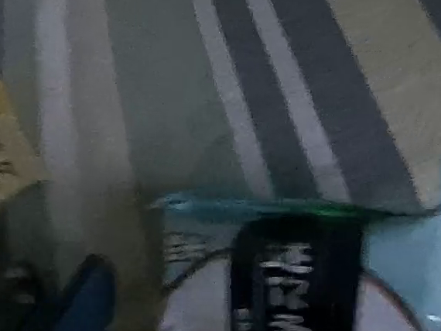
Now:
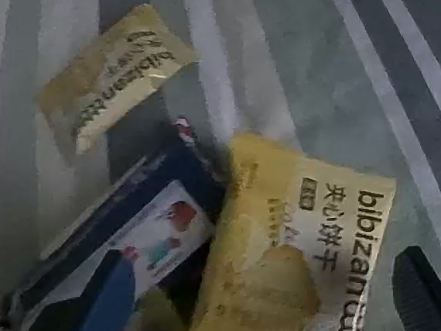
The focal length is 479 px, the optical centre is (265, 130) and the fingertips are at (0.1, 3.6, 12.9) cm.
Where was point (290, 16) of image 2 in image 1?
[163, 122]
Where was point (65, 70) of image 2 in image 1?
out of view
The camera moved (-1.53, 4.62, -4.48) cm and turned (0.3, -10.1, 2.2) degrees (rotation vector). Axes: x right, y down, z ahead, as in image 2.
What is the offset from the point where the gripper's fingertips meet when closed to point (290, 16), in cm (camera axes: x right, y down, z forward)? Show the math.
Same point in image 1: (163, 122)
Lens distortion: small
Corrected for the turn = (163, 122) rotated by (-0.3, 10.1, -2.2) degrees = (249, 127)
Shift in y = 127 - 16 = 111 px
Pixels from centre = 127 - 130 = -3 px
Depth = (focal length × move down - pixels from centre × move ahead) / shift = (479 × 4.62 - (-3) × (-4.48)) / 111 = (2212.98 - 13.44) / 111 = 2199.54 / 111 = 19.8 cm
Right of the camera = (x - centre x) × depth / focal length = (290 - 265) × 19.8 / 479 = 1.0 cm
Down from the camera = (y - centre y) × depth / focal length = (16 - 130) × 19.8 / 479 = -4.7 cm
Offset = (right, down, depth) - fingertips = (1.0, -4.7, 19.8) - (0.1, 3.6, 12.9) = (0.9, -8.3, 6.9) cm
If I closed now, would that point be between the fingertips? no
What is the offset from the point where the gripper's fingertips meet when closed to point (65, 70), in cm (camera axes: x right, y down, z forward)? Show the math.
Same point in image 1: out of view, so can't triangulate
Estimated depth ≈ 21.5 cm
Right of the camera ≈ -9.7 cm
Down from the camera ≈ -2.8 cm
Offset = (right, down, depth) - fingertips = (-9.7, -2.8, 21.5) - (0.1, 3.6, 12.9) = (-9.8, -6.4, 8.6) cm
If I closed now, would that point be between the fingertips? no
